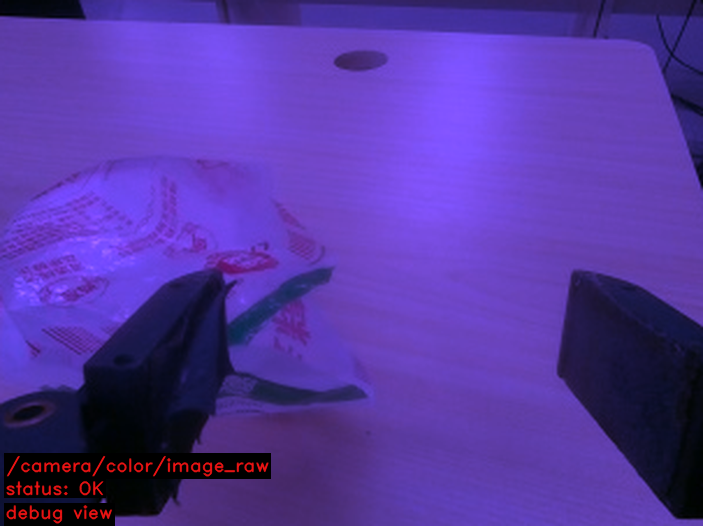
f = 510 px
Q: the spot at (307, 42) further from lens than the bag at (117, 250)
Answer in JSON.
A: {"value": true}
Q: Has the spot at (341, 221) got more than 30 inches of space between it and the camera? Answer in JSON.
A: {"value": false}
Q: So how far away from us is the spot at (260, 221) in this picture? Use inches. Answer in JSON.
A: {"value_in": 6.8}
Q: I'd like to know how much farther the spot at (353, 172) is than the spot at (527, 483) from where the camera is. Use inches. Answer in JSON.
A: {"value_in": 5.9}
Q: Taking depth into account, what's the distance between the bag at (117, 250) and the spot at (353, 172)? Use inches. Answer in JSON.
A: {"value_in": 7.0}
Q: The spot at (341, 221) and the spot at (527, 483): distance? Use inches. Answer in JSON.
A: {"value_in": 6.6}
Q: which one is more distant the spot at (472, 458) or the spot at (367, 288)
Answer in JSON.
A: {"value": "spot at (367, 288)"}
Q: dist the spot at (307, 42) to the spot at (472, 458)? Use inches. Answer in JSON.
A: {"value_in": 17.6}
